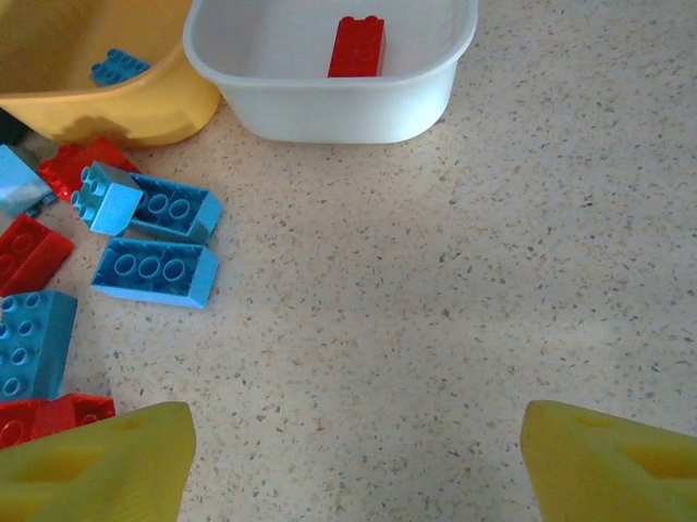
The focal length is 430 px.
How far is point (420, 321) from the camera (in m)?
0.226
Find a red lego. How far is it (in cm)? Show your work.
Pixel: (359, 44)
Edges: (334, 46), (384, 46)
Span in the image = 384 - 334 = 50 px
Real span ≈ 3.4 cm
Distance = focal length * real span / span in the image = 430 * 3.4 / 50 = 29.2 cm
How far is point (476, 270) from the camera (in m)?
0.232
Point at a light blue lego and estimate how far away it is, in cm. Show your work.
Pixel: (107, 200)
Edges: (90, 227), (119, 170)
Span in the image = sqrt((119 - 90)^2 + (227 - 170)^2) = 64 px
Real span ≈ 3.8 cm
Distance = focal length * real span / span in the image = 430 * 3.8 / 64 = 25.5 cm
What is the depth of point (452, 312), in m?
0.225
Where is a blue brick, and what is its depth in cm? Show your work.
Pixel: (163, 272)
Edges: (98, 264), (214, 278)
Span in the image = sqrt((214 - 98)^2 + (278 - 264)^2) = 117 px
Real span ≈ 6.8 cm
Distance = focal length * real span / span in the image = 430 * 6.8 / 117 = 25.0 cm
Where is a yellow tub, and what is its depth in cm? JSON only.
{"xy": [54, 38], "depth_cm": 33.2}
